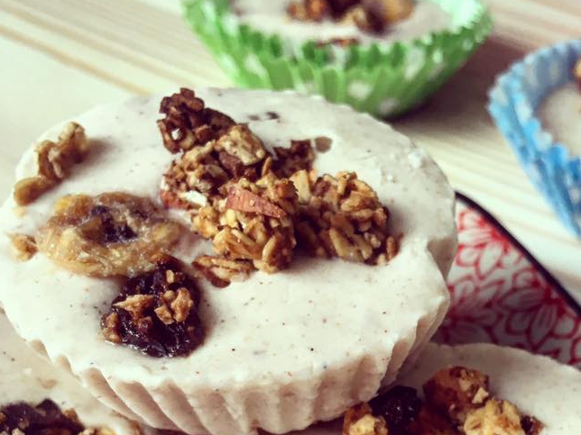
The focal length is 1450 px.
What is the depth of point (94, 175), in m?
0.221
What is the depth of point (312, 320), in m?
0.206
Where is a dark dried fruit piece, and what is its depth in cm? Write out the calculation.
Location: (157, 312)
Endpoints: (116, 344), (192, 278)
Size in the image = sqrt((192 - 116)**2 + (344 - 278)**2) = 101 px
Physical size ~ 1.4 cm
Distance from the camera = focal length * physical size / size in the image = 1450 * 1.4 / 101 = 20.1 cm
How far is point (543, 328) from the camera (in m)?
0.250
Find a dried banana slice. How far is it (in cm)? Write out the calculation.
Location: (106, 233)
Endpoints: (36, 237), (180, 231)
Size in the image = sqrt((180 - 36)**2 + (237 - 231)**2) = 144 px
Physical size ~ 2.1 cm
Distance from the camera = focal length * physical size / size in the image = 1450 * 2.1 / 144 = 21.1 cm
